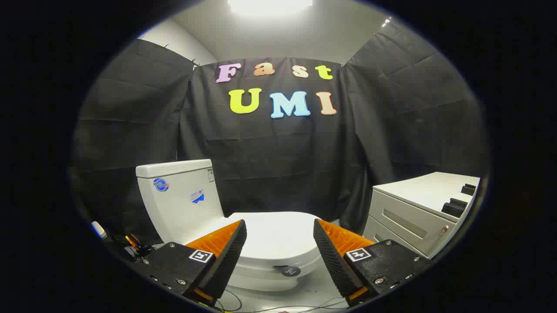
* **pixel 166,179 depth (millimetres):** 309
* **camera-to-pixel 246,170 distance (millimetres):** 1120
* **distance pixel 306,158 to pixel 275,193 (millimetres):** 413
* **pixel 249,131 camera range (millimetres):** 1159
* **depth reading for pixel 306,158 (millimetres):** 1165
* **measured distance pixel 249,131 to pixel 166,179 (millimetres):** 924
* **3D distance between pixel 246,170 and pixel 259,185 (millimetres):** 168
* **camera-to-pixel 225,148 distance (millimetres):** 1123
